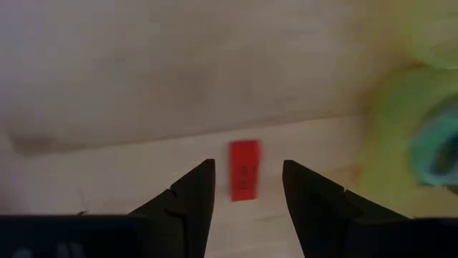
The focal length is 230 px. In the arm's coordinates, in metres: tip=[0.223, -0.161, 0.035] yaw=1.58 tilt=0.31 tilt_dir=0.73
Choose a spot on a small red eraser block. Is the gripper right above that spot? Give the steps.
Small red eraser block: at (244, 150)
Where the gripper would land: (232, 124)
Error right in the image ≈ 0.008 m
Error up in the image ≈ -0.019 m
Image right, in the arm's axes = (cos(yaw), sin(yaw)) = (cos(1.58), sin(1.58)) = (-0.009, 1.000)
Image up, in the arm's axes = (-sin(yaw), cos(yaw)) = (-1.000, -0.009)
Move = error right * image right + error up * image up = 0.008 * (-0.009, 1.000) + (-0.019) * (-1.000, -0.009) = (0.019, 0.008) m
New position = tip + move = (0.223, -0.161) + (0.019, 0.008) = (0.242, -0.153) m
Length of the move = sqrt(0.019^2 + 0.008^2) = 0.021 m
Lined up (within 0.02 m)? 0.021 >= 0.02, so no
